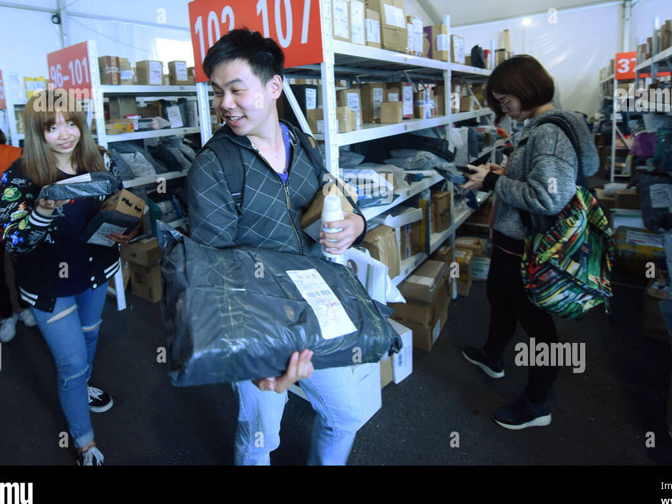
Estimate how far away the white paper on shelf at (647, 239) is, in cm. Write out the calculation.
Edge pixels: (625, 237), (663, 241)
Real size ≈ 30.9 cm
Apparent size = sqrt((663 - 625)^2 + (241 - 237)^2) = 38 px
Focal length ≈ 420 px
Depth = focal length * real size / apparent size = 420 * 30.9 / 38 = 341.5 cm
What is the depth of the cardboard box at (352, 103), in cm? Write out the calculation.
Edge pixels: (359, 89), (359, 121)
Real size ≈ 17.8 cm
Apparent size = 121 - 89 = 32 px
Depth = focal length * real size / apparent size = 420 * 17.8 / 32 = 233.6 cm
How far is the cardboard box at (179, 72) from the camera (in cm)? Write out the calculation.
Edge pixels: (168, 75), (194, 75)
Real size ≈ 22.7 cm
Apparent size = 194 - 168 = 26 px
Depth = focal length * real size / apparent size = 420 * 22.7 / 26 = 366.7 cm
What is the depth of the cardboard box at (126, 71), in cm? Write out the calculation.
Edge pixels: (125, 58), (127, 84)
Real size ≈ 22.2 cm
Apparent size = sqrt((127 - 125)^2 + (84 - 58)^2) = 26 px
Depth = focal length * real size / apparent size = 420 * 22.2 / 26 = 358.6 cm
